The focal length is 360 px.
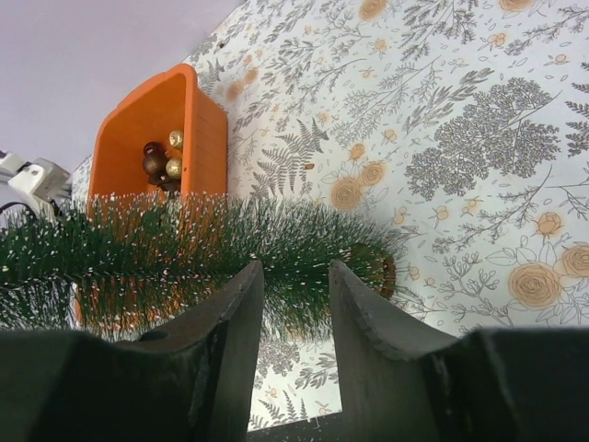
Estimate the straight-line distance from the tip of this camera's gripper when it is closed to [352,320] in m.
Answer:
0.066

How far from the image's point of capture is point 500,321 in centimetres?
32.5

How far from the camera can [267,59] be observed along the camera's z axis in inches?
23.40

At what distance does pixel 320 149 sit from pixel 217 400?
0.443 m

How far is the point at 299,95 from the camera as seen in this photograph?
1.749 ft

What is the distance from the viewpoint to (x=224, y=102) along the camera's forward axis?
0.638m

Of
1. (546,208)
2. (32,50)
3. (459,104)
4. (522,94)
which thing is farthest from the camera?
(32,50)

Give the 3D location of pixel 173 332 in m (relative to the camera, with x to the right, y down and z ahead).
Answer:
(-0.027, 0.023, 0.078)

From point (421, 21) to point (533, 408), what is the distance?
0.504 meters

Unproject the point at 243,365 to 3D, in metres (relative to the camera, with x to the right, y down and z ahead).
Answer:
(-0.015, 0.039, 0.100)

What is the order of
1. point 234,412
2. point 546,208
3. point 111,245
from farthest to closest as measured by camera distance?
point 546,208
point 111,245
point 234,412

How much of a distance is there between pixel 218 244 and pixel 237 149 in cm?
38.9

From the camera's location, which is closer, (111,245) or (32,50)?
(111,245)

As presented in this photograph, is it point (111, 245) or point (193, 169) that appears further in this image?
point (193, 169)

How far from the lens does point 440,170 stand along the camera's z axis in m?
0.386

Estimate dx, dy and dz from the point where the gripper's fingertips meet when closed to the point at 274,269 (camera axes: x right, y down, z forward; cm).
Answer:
(-1.4, 1.0, 9.2)

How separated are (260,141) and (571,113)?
38.8cm

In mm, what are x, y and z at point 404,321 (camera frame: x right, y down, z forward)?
(25, 23, 84)

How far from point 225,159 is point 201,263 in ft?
1.284

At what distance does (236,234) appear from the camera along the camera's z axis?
0.769 feet

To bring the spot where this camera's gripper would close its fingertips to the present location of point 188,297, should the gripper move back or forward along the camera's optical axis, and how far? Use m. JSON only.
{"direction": "forward", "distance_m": 0.069}

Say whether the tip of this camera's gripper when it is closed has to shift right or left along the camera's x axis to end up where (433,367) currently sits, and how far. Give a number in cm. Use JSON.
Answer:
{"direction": "right", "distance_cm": 1.8}

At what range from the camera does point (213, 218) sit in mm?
229

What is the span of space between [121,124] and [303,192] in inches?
15.77

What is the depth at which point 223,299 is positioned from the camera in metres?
0.101

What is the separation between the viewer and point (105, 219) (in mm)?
204

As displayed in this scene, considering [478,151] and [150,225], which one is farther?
[478,151]
